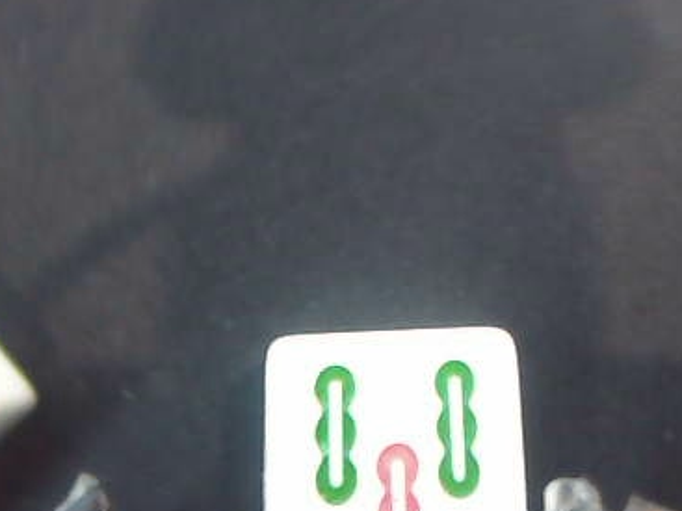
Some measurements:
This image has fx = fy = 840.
What is the depth value of the point at x=603, y=17? Measure in cm. Digits only.
Answer:
13.8
Using depth, how far is the point at x=4, y=210 from the point at x=465, y=205? Measure in cm. Digits only.
Answer:
7.2
i need the depth for the point at x=573, y=117
Measure in cm. Digits only.
Answer:
13.6
Estimate the distance that separates the point at x=448, y=32 and the point at x=573, y=117. Measure in cm. Digits only.
Answer:
2.5
Quick one: depth of the point at x=342, y=231? Measure in cm. Digits only.
Answer:
13.4
Find the distance between the point at x=448, y=32 and the camera. Measure in cm. Digits only.
Answer:
13.8
how far away is the point at x=549, y=51 from the camera in this shot
Measure in cm. Digits only.
Answer:
13.7
